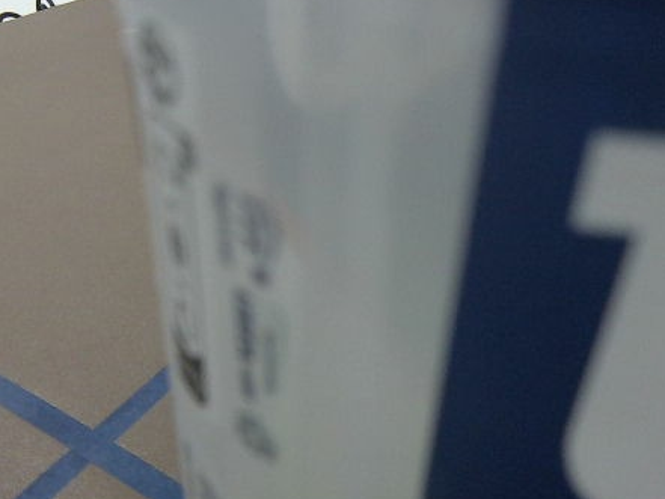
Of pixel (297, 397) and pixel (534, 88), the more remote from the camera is pixel (297, 397).
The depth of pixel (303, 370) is 13.0 cm.
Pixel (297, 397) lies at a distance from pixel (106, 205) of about 27.1 cm.
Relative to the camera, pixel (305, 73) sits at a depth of 11.2 cm.
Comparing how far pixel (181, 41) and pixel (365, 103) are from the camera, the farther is pixel (181, 41).
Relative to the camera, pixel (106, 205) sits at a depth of 37.5 cm.
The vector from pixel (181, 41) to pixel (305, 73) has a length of 3.4 cm.
